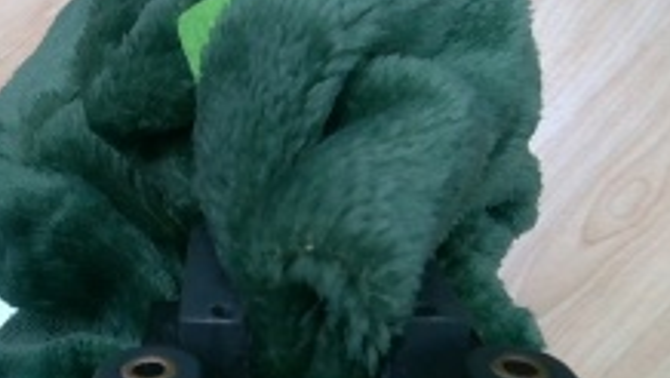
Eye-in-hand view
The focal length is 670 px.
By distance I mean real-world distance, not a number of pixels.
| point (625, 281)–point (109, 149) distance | 278 mm |
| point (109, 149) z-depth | 110 mm |
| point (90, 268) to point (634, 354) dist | 271 mm |
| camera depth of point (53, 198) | 111 mm |
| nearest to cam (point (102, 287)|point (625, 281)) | Point (102, 287) |
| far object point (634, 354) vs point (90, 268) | Point (634, 354) |
